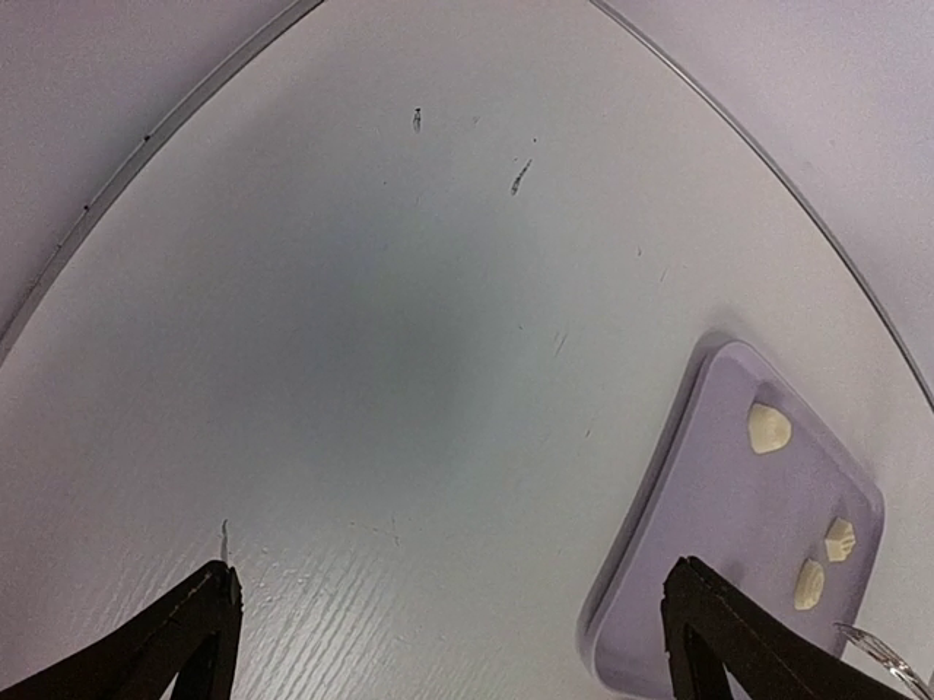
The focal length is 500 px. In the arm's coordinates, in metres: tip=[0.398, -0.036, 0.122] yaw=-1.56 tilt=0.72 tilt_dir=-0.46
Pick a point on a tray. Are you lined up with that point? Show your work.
Tray: pixel (686, 511)
Spot straight below the gripper: (351, 513)
Error right in the image ≈ 0.184 m
Error up in the image ≈ -0.014 m
Image right, in the arm's axes = (cos(yaw), sin(yaw)) = (cos(-1.56), sin(-1.56)) = (0.011, -1.000)
Image up, in the arm's axes = (-sin(yaw), cos(yaw)) = (1.000, 0.011)
Move = error right × image right + error up × image up = 0.184 × (0.011, -1.000) + (-0.014) × (1.000, 0.011) = (-0.012, -0.184) m
New position = tip + move = (0.398, -0.036) + (-0.012, -0.184) = (0.386, -0.220) m
Distance to move = √((-0.012)² + (-0.184)²) = 0.184 m
Lined up (within 0.02 m)? 0.184 ≥ 0.02, so no
